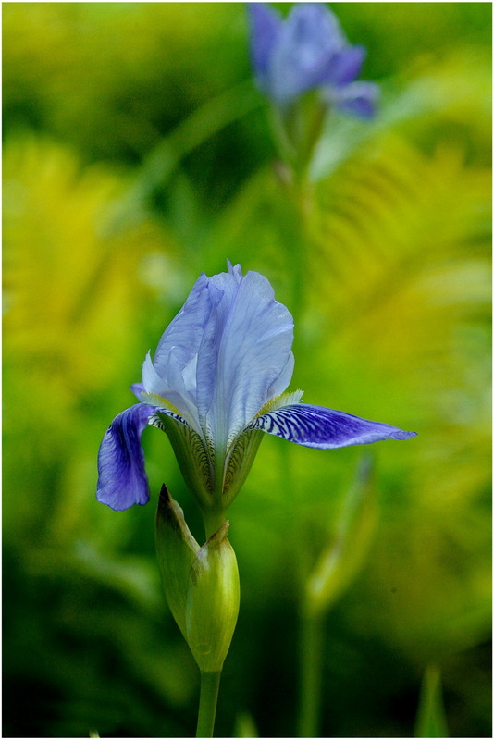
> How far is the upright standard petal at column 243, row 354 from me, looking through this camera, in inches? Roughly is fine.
12 in
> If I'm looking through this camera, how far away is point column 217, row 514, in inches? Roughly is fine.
12 in
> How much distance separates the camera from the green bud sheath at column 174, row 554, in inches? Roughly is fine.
12 in
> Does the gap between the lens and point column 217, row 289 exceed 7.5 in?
yes
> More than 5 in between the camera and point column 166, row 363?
yes
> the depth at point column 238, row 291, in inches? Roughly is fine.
12 in
